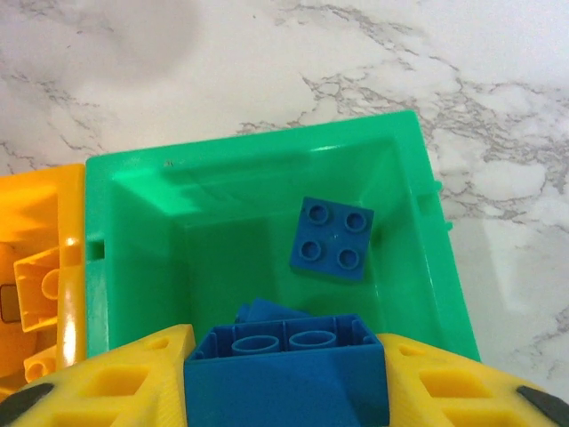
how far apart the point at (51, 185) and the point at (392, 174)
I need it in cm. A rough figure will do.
12cm.
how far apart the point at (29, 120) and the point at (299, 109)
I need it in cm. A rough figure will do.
18cm.
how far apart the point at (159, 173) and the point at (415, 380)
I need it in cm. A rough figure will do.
10cm.
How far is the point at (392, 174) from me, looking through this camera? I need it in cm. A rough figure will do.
13cm.
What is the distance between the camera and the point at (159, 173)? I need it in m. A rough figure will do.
0.12m.
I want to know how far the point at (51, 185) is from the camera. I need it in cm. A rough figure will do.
13cm.
